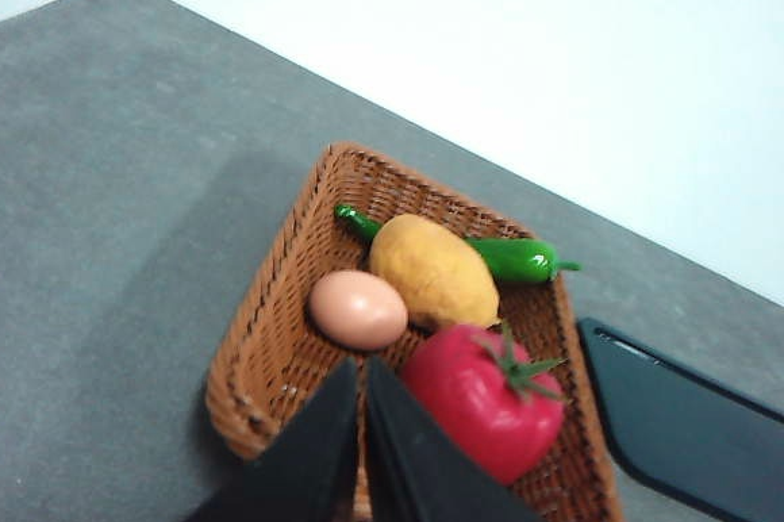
Say how far the tool tip is from the tomato at (487, 403). [cm] Round it.
Answer:
18
